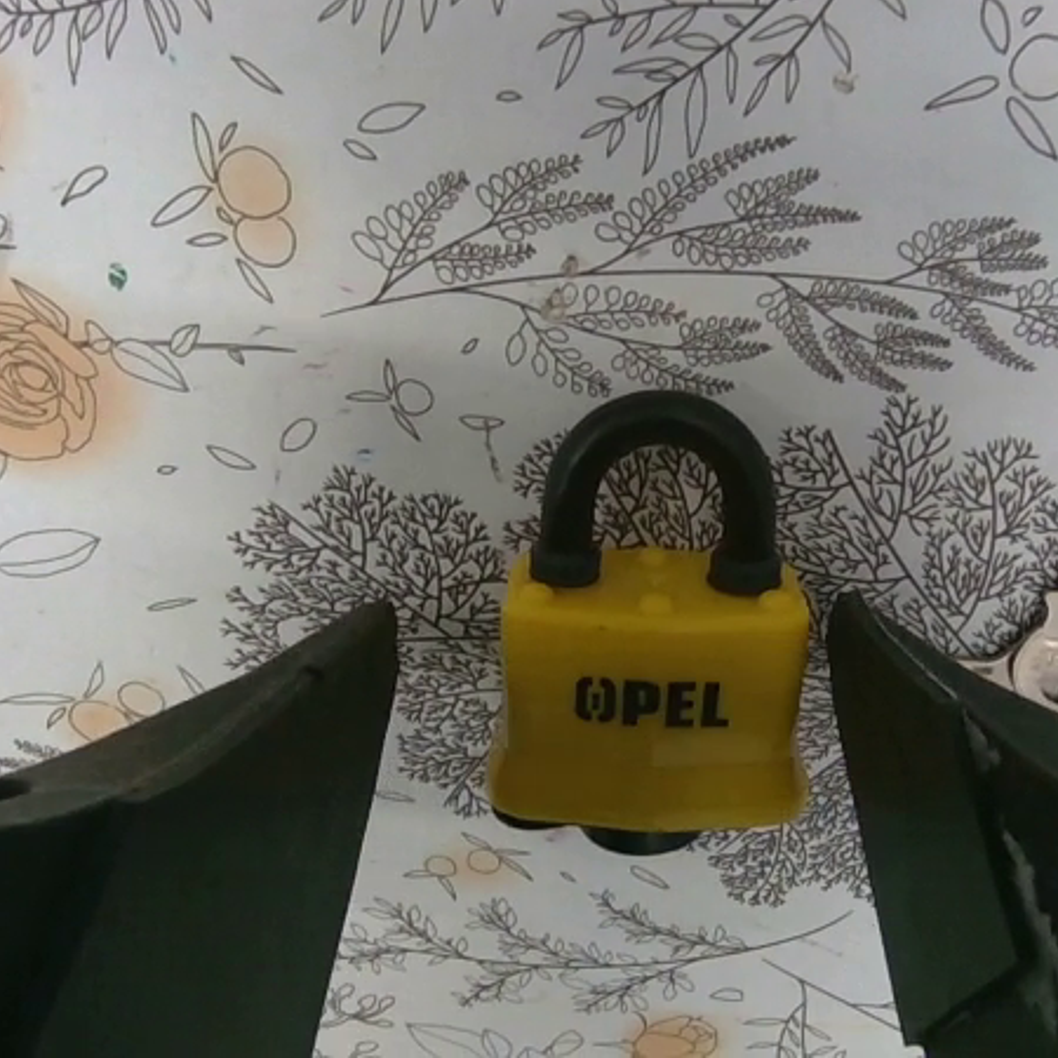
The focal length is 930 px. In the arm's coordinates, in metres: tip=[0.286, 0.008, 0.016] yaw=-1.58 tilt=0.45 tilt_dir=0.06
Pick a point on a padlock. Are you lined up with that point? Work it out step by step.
Padlock: pixel (654, 664)
Going straight down, the gripper lands at: (612, 622)
Error right in the image ~ 0.007 m
Error up in the image ~ 0.007 m (measured parallel to the ground, though from here the point appears below the landing spot)
Image right, in the arm's axes = (cos(yaw), sin(yaw)) = (cos(-1.58), sin(-1.58)) = (-0.009, -1.000)
Image up, in the arm's axes = (-sin(yaw), cos(yaw)) = (1.000, -0.009)
Move = error right * image right + error up * image up = 0.007 * (-0.009, -1.000) + 0.007 * (1.000, -0.009) = (0.007, -0.007) m
Target = tip + move = (0.286, 0.008) + (0.007, -0.007) = (0.293, 0.001) m
Length of the move = sqrt(0.007**2 + (-0.007)**2) = 0.010 m
Lined up (within 0.02 m)? 0.010 < 0.02, so yes
